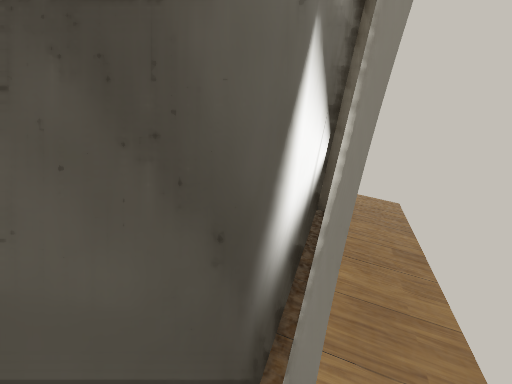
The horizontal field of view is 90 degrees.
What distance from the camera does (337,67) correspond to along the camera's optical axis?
3.929 feet

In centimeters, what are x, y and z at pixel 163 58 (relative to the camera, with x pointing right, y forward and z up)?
(-4.9, 13.6, 7.0)

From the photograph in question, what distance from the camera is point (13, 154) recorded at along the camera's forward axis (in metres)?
0.08

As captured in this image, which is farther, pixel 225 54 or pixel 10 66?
pixel 225 54

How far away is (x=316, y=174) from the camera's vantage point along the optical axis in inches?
61.68

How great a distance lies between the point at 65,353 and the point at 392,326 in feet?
6.35

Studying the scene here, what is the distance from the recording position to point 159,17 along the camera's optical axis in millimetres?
127

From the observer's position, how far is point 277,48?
1.018ft

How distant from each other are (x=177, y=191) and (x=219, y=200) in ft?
0.25

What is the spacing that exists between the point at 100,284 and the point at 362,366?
5.320ft

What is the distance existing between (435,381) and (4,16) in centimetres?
189.2

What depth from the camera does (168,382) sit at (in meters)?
0.24

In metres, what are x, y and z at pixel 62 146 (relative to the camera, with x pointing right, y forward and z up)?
(-0.073, 0.097, 0.017)

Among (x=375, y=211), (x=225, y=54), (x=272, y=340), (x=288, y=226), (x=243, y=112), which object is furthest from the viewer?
(x=375, y=211)

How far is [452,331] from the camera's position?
5.405 feet

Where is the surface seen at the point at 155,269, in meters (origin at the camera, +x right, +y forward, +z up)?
(-0.068, 0.175, -0.052)

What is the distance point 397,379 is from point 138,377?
160.0cm

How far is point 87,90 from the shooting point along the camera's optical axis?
0.333ft

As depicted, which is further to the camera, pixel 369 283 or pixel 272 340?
pixel 369 283

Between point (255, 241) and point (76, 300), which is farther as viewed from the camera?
point (255, 241)

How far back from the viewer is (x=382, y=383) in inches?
50.32

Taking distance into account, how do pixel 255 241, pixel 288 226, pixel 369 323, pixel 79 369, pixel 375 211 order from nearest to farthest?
pixel 79 369
pixel 255 241
pixel 288 226
pixel 369 323
pixel 375 211

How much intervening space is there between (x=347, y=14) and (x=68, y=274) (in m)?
1.29
